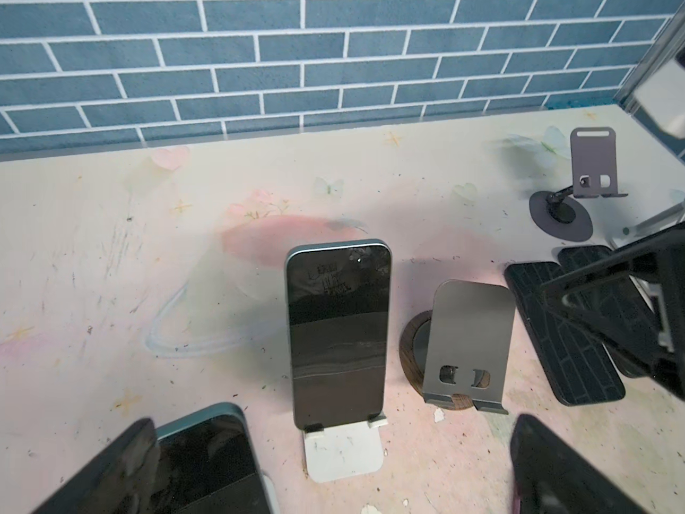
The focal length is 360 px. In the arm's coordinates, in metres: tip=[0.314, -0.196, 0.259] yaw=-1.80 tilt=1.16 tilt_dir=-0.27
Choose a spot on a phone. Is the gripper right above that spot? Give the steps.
Phone: at (336, 276)
Spot straight below the gripper: (303, 495)
Gap right in the picture ≈ 0.010 m
Gap up in the picture ≈ 0.098 m
Picture right, in the arm's axes = (cos(yaw), sin(yaw)) = (cos(-1.80), sin(-1.80)) = (-0.227, -0.974)
Picture up, in the arm's axes = (-sin(yaw), cos(yaw)) = (0.974, -0.227)
Move = gap right * picture right + gap up * picture up = 0.010 * (-0.227, -0.974) + 0.098 * (0.974, -0.227) = (0.093, -0.032) m
Goal = tip + move = (0.314, -0.196) + (0.093, -0.032) = (0.407, -0.228) m
Length of the move = sqrt(0.093^2 + (-0.032)^2) = 0.098 m
Lined up (within 0.02 m)? 0.098 >= 0.02, so no
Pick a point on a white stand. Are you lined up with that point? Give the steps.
White stand: at (343, 448)
Spot straight below the gripper: (303, 495)
Gap right in the picture ≈ 0.031 m
Gap up in the picture ≈ 0.030 m
Picture right, in the arm's axes = (cos(yaw), sin(yaw)) = (cos(-1.80), sin(-1.80)) = (-0.227, -0.974)
Picture up, in the arm's axes = (-sin(yaw), cos(yaw)) = (0.974, -0.227)
Move = gap right * picture right + gap up * picture up = 0.031 * (-0.227, -0.974) + 0.030 * (0.974, -0.227) = (0.022, -0.037) m
Goal = tip + move = (0.314, -0.196) + (0.022, -0.037) = (0.336, -0.233) m
Length of the move = sqrt(0.022^2 + (-0.037)^2) = 0.043 m
Lined up (within 0.02 m)? 0.043 >= 0.02, so no
